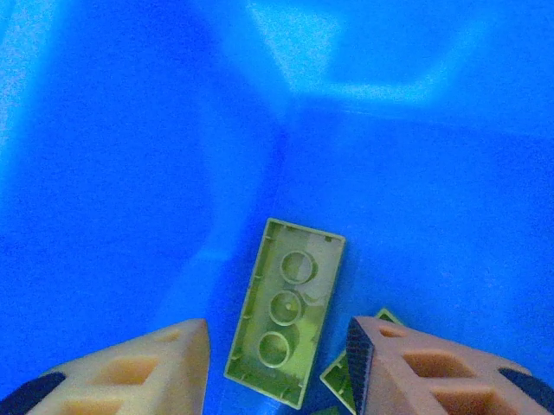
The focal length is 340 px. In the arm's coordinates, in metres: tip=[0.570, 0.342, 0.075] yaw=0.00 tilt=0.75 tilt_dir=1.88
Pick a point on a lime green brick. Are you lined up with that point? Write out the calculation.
Lime green brick: at (286, 322)
Going straight down, the gripper lands at: (307, 324)
Offset right in the picture ≈ -0.008 m
Offset up in the picture ≈ 0.001 m
Picture right, in the arm's axes = (cos(yaw), sin(yaw)) = (cos(0.00), sin(0.00)) = (1.000, 0.000)
Picture up, in the arm's axes = (-sin(yaw), cos(yaw)) = (0.000, 1.000)
Move = offset right × picture right + offset up × picture up = -0.008 × (1.000, 0.000) + 0.001 × (0.000, 1.000) = (-0.008, 0.001) m
Goal = tip + move = (0.570, 0.342) + (-0.008, 0.001) = (0.562, 0.343) m
Length of the move = √((-0.008)² + 0.001²) = 0.008 m
Lined up (within 0.02 m)? 0.008 < 0.02, so yes
